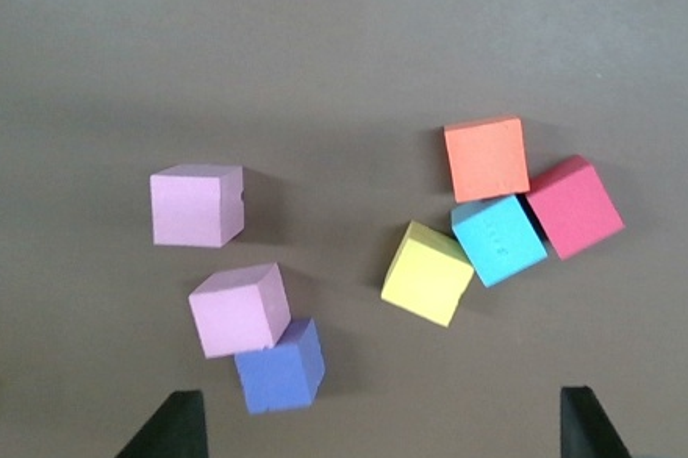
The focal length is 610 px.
Q: How far must you still advance to be level with the pink block at <241, 314> (centimeters)? Just the number.
A: 34.6
Q: Approach-axis distance from fingertips to the blue block at <494, 232>, please. (Unit: centimeters) Just the number.
A: 33.4
Q: What translation, sideways and vertical only, points the jaws at the pink matte foam cube at <196, 200> (centimeters)?
A: left 17.5, up 0.0
Q: How far ahead, along the approach direction, is the pink matte foam cube at <196, 200> from the gripper fingers (centimeters)? Just the number.
A: 34.0
Q: right shift needed to reach the blue block at <494, 232>? True or false?
A: True.
